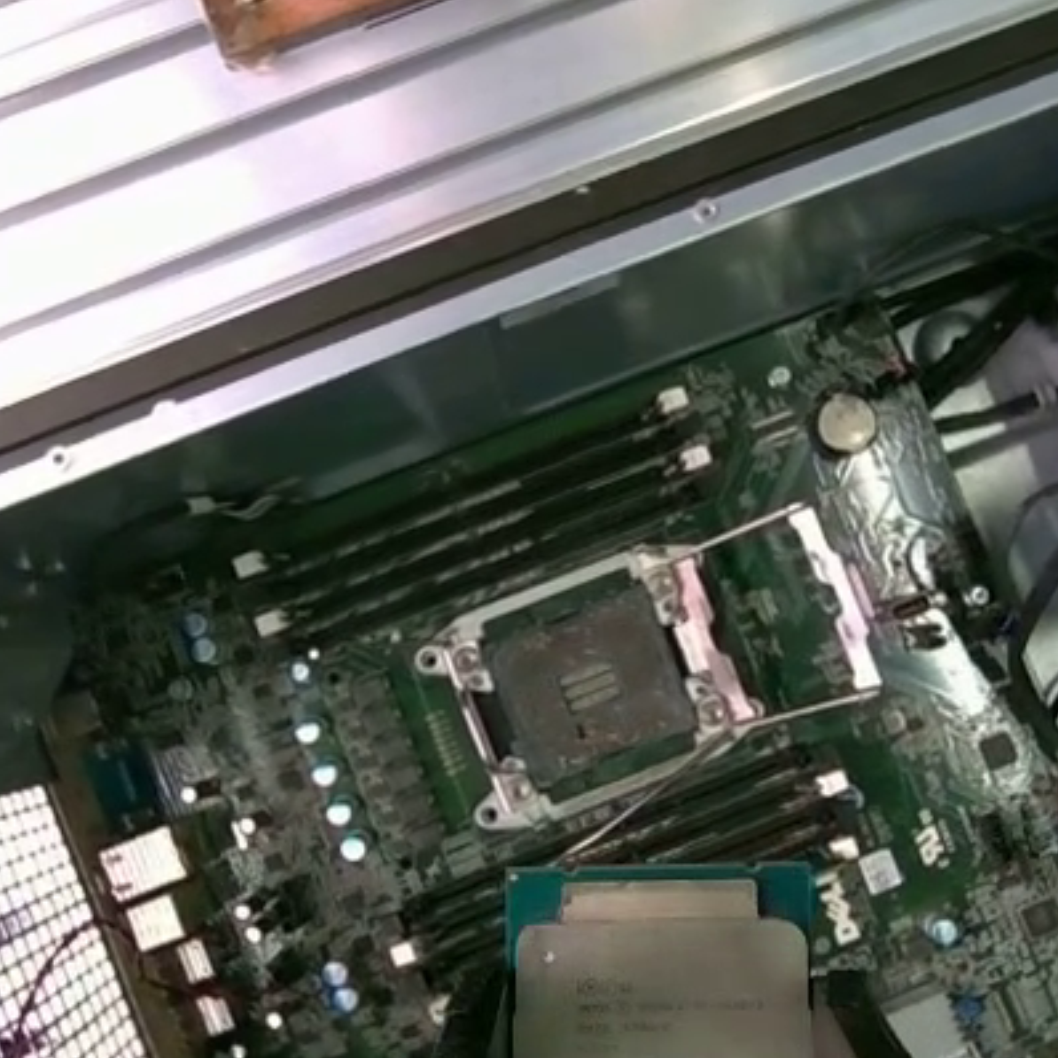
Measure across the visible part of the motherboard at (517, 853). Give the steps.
Real size ≈ 27.9 cm
Opposite edges: (191, 953), (1000, 705)
Size in pixels = √((1000 − 191)² + (953 − 705)²) = 846 px
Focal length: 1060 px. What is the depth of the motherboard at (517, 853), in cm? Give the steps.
Distance = focal length × real size / size in pixels = 1060 × 27.9 / 846 = 35.0 cm
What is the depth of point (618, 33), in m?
0.385
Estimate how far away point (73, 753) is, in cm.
33.4
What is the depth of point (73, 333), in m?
0.378
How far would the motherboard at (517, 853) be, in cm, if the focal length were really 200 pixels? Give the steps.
Distance = focal length × real size / size in pixels = 200 × 27.9 / 846 = 6.6 cm
